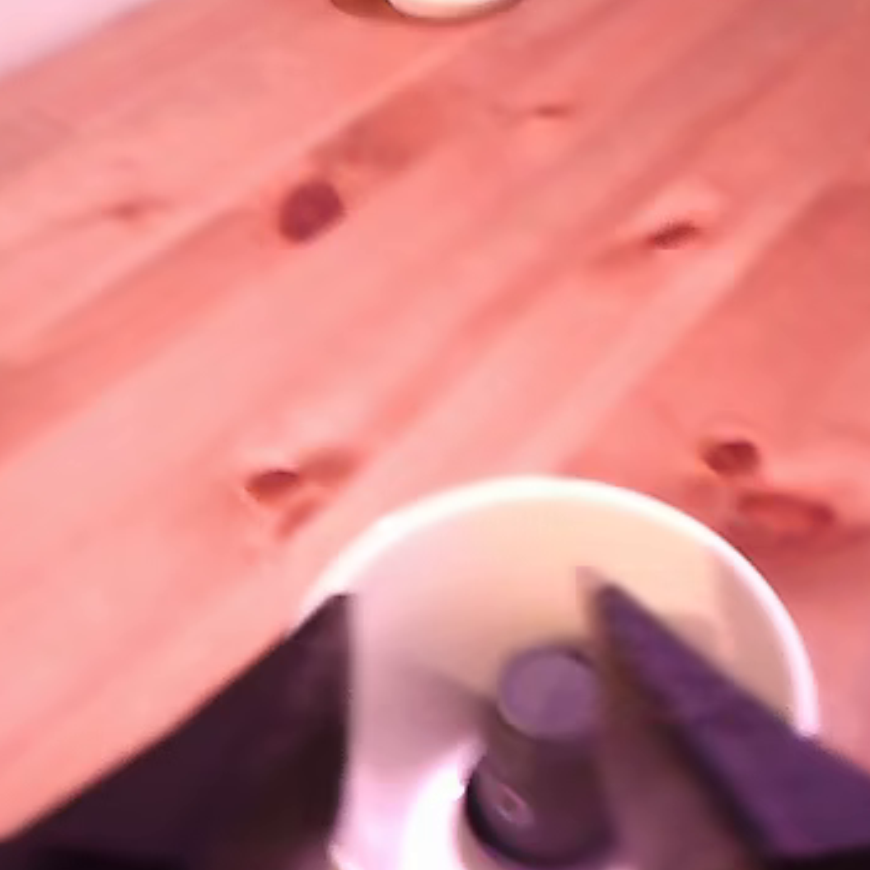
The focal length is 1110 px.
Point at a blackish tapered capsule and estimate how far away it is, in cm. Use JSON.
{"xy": [544, 752], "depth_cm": 20.0}
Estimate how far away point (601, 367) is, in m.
0.344
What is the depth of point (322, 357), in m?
0.363
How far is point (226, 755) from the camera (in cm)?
9.0
